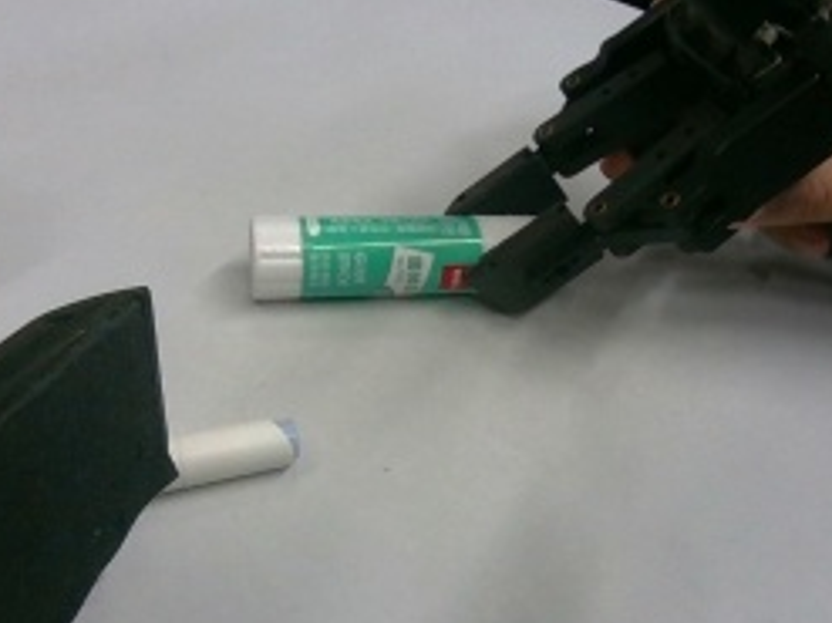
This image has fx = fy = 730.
The glue stick at (325, 257): how wide? (in cm)
2.4

Distance of the glue stick at (325, 257) from the lens? (in cm)
21.7

what length is the glue stick at (325, 257)
(in cm)
7.0

